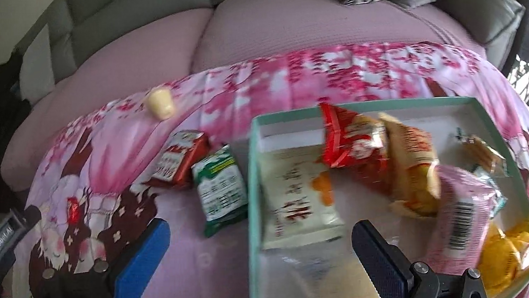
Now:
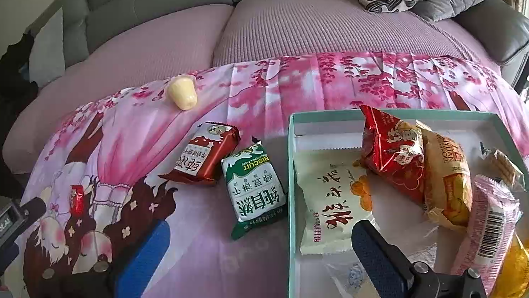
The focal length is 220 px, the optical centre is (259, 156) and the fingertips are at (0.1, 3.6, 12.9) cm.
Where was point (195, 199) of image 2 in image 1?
[174, 202]
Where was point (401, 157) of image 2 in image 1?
[356, 151]
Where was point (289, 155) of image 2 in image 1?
[250, 157]
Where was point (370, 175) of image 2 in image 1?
[333, 170]
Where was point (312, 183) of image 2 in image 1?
[273, 182]
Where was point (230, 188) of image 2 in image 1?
[200, 191]
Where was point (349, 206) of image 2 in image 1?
[309, 201]
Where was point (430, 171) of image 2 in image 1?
[395, 162]
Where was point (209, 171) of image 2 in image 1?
[182, 176]
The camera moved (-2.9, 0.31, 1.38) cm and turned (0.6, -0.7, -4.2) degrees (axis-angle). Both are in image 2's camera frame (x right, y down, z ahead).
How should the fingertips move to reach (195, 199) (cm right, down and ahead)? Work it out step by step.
Match in image 1: (174, 202)
Lens distortion: too large to triangulate
Depth by eye ≈ 20.1 cm
Right of the camera ≈ -6.1 cm
Down from the camera ≈ 4.1 cm
Offset = (right, down, depth) − fingertips = (-6.1, 4.1, 20.1) − (0.1, 3.6, 12.9) = (-6.2, 0.5, 7.2) cm
Between the fingers? no
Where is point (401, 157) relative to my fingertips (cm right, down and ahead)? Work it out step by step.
Match in image 1: (356, 151)
Lens distortion: too large to triangulate
Depth by eye ≈ 13.5 cm
Right of the camera ≈ 10.3 cm
Down from the camera ≈ 0.1 cm
Offset = (right, down, depth) − fingertips = (10.3, 0.1, 13.5) − (0.1, 3.6, 12.9) = (10.2, -3.5, 0.6) cm
Between the fingers? no
